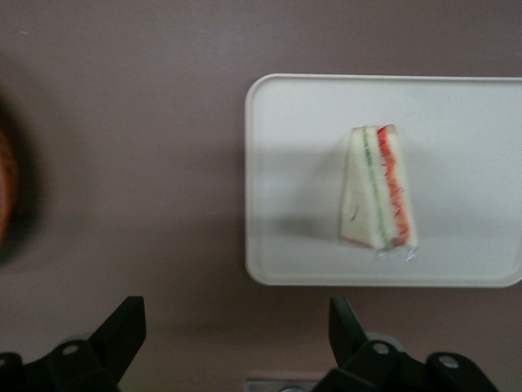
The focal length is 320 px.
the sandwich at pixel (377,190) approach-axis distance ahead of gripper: 16.4 cm
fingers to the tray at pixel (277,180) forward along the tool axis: 23.4 cm
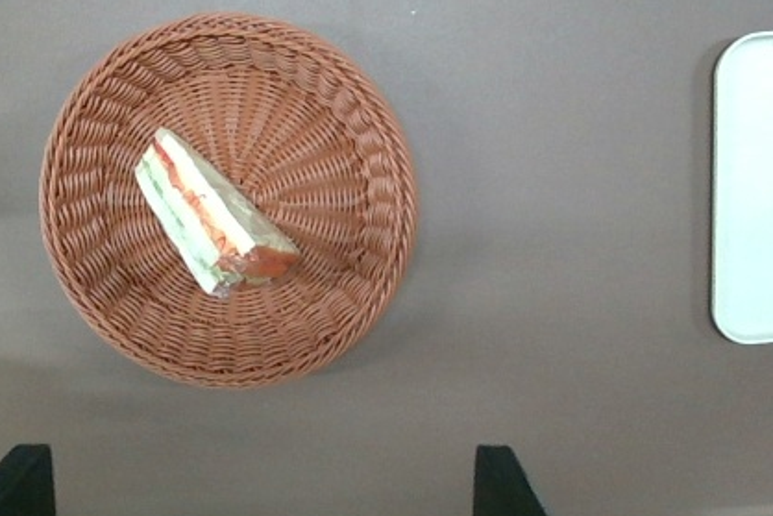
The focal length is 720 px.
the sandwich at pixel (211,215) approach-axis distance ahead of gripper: 35.2 cm
